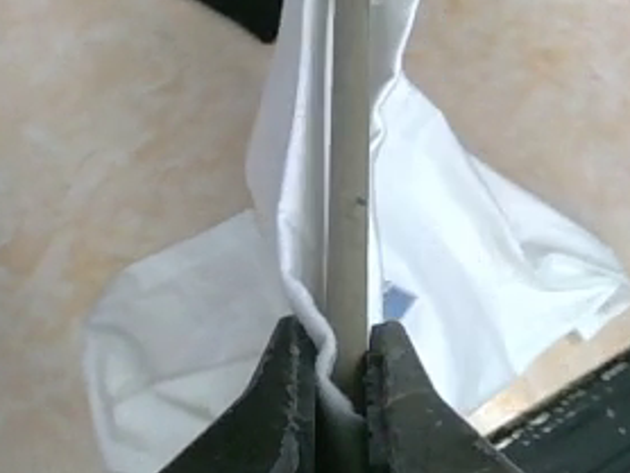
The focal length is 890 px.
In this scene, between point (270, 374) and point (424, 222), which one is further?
point (424, 222)

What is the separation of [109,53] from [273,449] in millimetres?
546

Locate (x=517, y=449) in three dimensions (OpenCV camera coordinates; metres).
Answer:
(0.133, 0.139, 0.574)

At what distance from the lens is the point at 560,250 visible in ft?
2.02

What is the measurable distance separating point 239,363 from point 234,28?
233mm

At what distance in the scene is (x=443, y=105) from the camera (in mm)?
630

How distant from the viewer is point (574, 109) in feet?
2.12

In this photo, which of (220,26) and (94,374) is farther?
(220,26)

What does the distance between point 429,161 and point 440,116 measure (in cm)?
3.6

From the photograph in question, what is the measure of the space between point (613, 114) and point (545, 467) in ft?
0.86

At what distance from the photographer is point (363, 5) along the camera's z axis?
0.509 feet

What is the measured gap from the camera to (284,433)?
96mm

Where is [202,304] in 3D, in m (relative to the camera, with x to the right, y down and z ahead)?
(-0.071, 0.043, 0.569)

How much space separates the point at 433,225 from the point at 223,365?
163mm

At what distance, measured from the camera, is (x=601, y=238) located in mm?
624

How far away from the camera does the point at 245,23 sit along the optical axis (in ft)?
2.01

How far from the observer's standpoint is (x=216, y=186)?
59.0cm

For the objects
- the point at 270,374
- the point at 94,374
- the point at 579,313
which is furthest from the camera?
the point at 579,313

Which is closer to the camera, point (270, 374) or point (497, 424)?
point (270, 374)

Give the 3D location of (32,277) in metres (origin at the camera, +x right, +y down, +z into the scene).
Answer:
(-0.175, 0.025, 0.557)

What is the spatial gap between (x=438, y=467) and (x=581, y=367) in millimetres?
544

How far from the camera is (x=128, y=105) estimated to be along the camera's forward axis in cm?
59.4

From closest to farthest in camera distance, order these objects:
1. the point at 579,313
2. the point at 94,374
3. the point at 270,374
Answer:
the point at 270,374 → the point at 94,374 → the point at 579,313
